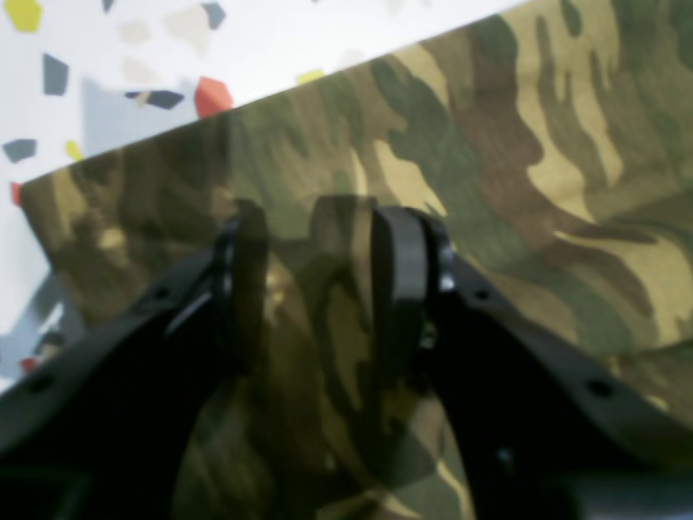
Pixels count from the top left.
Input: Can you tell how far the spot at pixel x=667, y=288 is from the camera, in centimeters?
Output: about 13.5 cm
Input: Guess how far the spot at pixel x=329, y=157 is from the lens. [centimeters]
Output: about 12.5 cm
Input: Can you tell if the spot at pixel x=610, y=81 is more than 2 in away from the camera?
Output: yes
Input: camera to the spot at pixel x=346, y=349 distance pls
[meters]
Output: about 0.122 m
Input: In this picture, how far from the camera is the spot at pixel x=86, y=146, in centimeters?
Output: about 12.0 cm
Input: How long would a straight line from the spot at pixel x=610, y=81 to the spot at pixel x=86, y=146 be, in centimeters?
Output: about 17.4 cm
